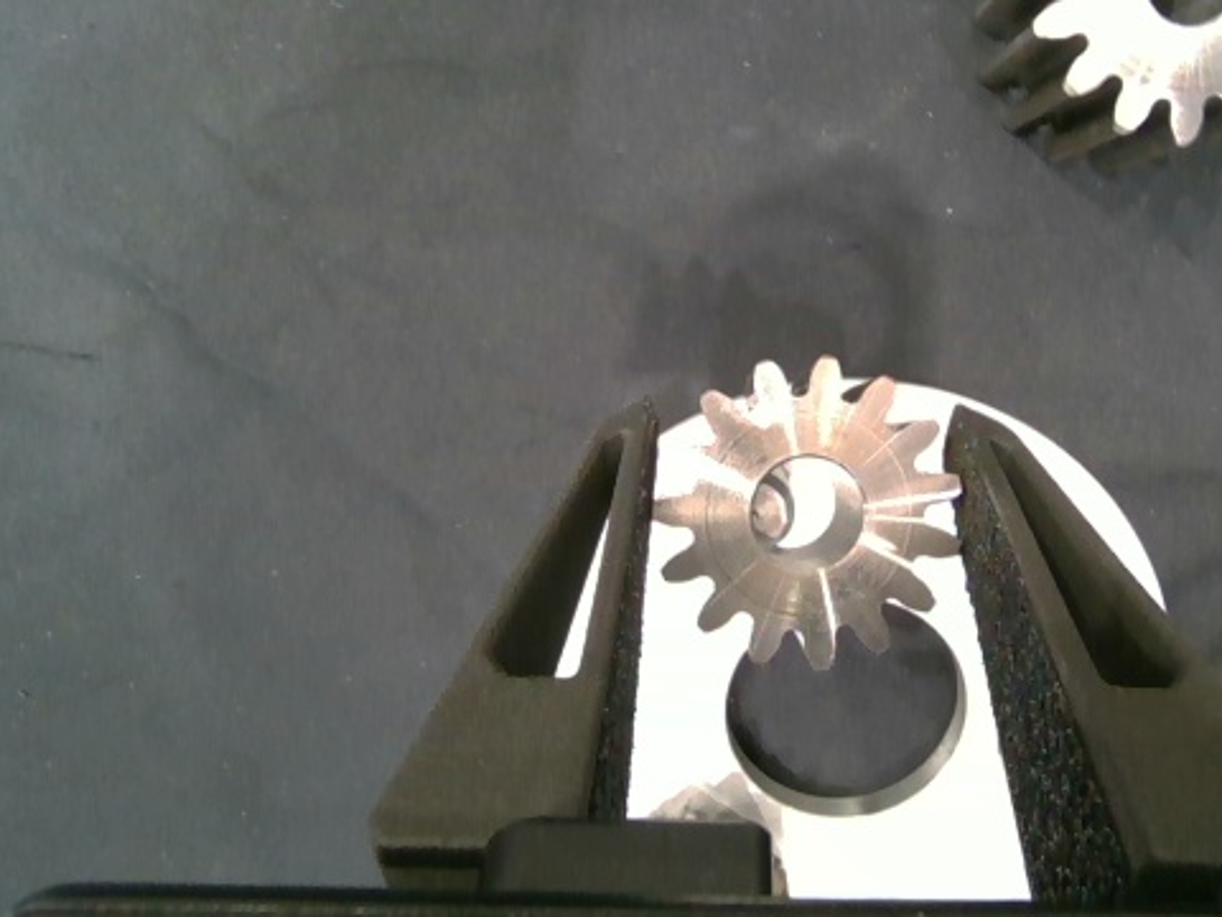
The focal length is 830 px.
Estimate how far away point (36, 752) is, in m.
0.180
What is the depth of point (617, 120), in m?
0.157
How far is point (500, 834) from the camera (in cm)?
6.1
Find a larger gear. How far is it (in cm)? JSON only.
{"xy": [800, 510], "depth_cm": 11.3}
